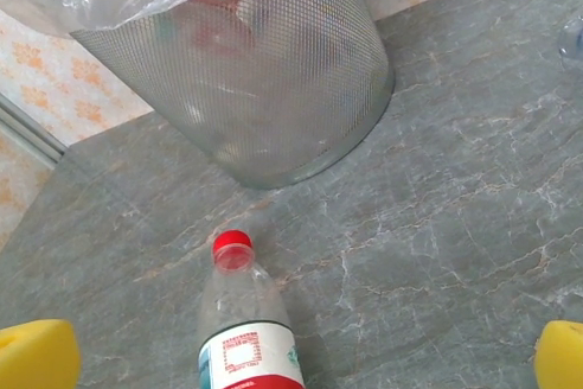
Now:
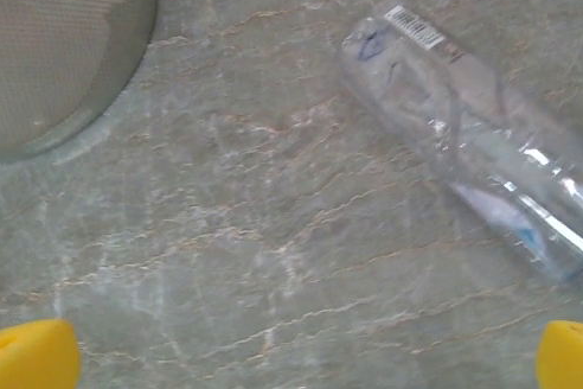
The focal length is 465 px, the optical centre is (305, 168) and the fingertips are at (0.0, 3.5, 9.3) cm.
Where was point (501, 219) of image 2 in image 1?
out of view
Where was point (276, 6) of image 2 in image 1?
[491, 49]
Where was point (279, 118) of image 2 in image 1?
[512, 110]
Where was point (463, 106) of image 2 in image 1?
out of view
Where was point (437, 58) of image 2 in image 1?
out of view
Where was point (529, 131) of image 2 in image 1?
out of view
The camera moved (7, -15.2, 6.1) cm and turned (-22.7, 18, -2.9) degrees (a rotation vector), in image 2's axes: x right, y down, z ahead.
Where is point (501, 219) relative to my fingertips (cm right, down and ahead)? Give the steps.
Same point in image 1: out of view, so can't triangulate
Estimated depth ≈ 20.8 cm
Right of the camera = (x - centre x) · depth / focal length = (501 - 305) · 20.8 / 465 = 8.8 cm
Down from the camera = (y - centre y) · depth / focal length = (219 - 168) · 20.8 / 465 = 2.3 cm
From the fingertips = (right, down, depth) - fingertips = (8.8, 2.3, 20.8) - (0.0, 3.5, 9.3) = (8.8, -1.2, 11.5) cm
If I closed now, would that point be between the fingertips? no
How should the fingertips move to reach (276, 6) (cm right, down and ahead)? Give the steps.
Same point in image 1: (491, 49)
Lens distortion: small
Without the rotation = (491, 49) rotated by (22.7, -18, 2.9) degrees = (365, -155)
Parallax in y = -155 - 6 = -161 px
Pixels from centre = -155 - 168 = -323 px
Depth = (focal length · move down - pixels from centre · move ahead) / parallax = (465 · (-15.2) - (-323) · 6.1) / (-161) = (-7068 - (-1970.3)) / (-161) = -5097.7 / (-161) = 31.7 cm
Right of the camera = (x - centre x) · depth / focal length = (276 - 305) · 31.7 / 465 = -2.0 cm
Down from the camera = (y - centre y) · depth / focal length = (6 - 168) · 31.7 / 465 = -11.0 cm
From the fingertips = (right, down, depth) - fingertips = (-2.0, -11.0, 31.7) - (0.0, 3.5, 9.3) = (-2.0, -14.5, 22.4) cm
If I closed now, would that point be between the fingertips? no
